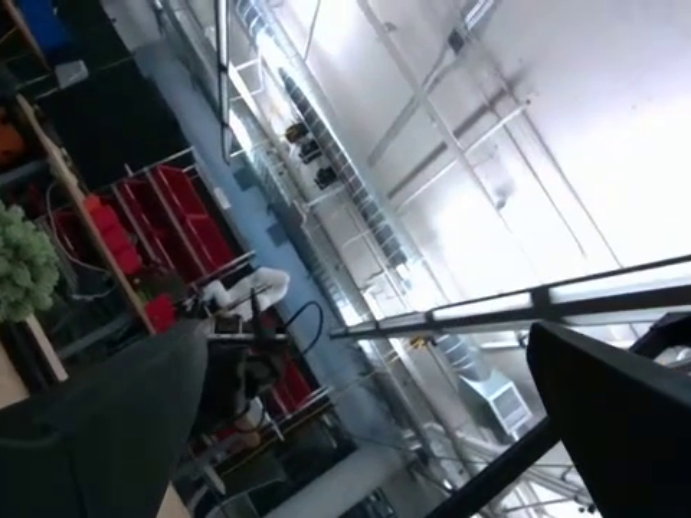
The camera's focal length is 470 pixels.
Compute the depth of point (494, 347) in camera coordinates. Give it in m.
3.326 metres

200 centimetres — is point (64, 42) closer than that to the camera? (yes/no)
no

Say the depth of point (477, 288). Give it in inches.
132.9 inches

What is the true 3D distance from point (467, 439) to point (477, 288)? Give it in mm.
1436 millimetres

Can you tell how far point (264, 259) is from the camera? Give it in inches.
181.0 inches

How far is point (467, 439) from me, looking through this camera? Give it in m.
3.943 metres

